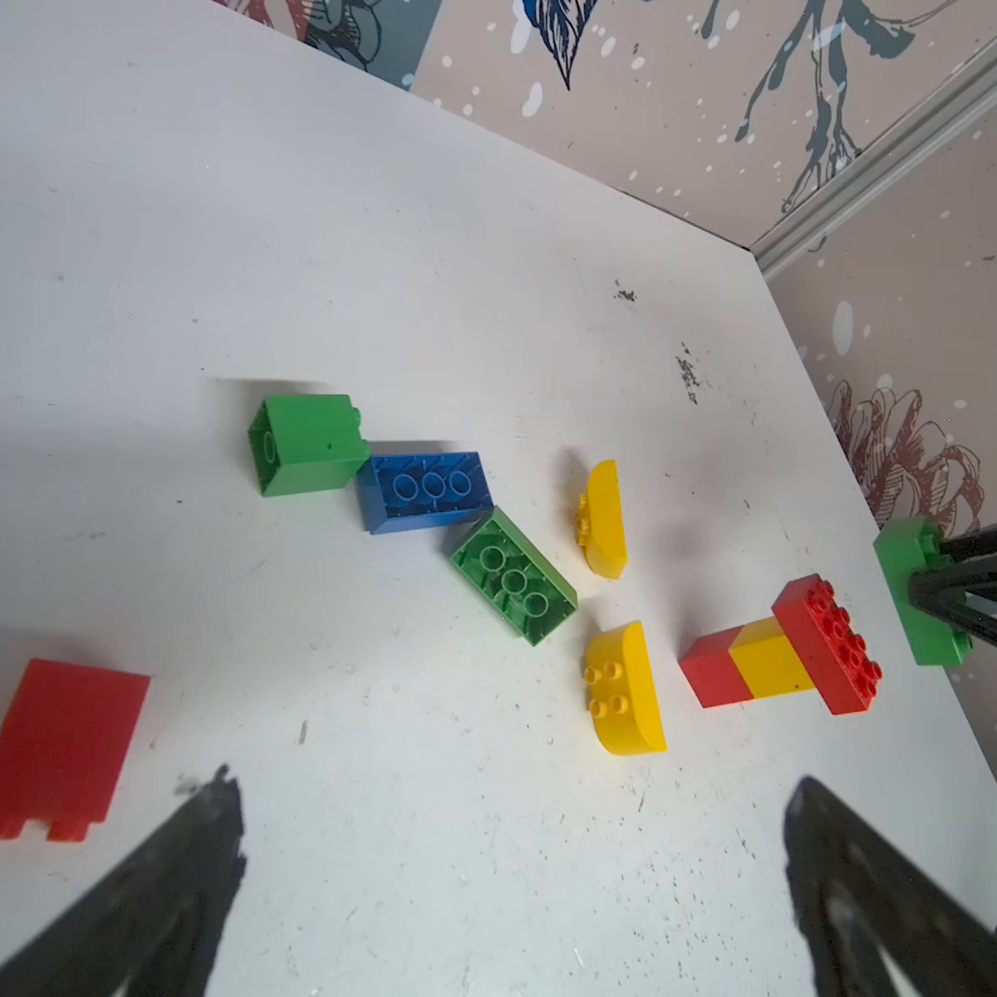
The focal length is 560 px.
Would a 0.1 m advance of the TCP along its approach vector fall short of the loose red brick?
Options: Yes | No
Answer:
No
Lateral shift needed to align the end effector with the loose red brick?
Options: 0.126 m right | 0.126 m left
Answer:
0.126 m left
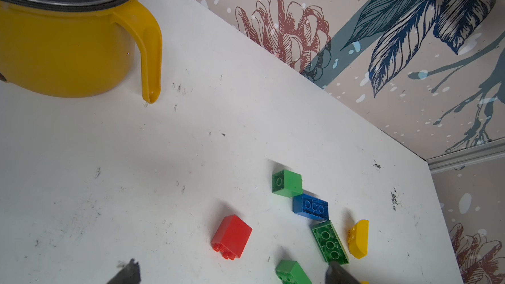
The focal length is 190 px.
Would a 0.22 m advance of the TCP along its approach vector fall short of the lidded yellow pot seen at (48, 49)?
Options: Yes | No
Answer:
No
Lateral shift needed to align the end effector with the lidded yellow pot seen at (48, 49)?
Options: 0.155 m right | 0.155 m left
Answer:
0.155 m left
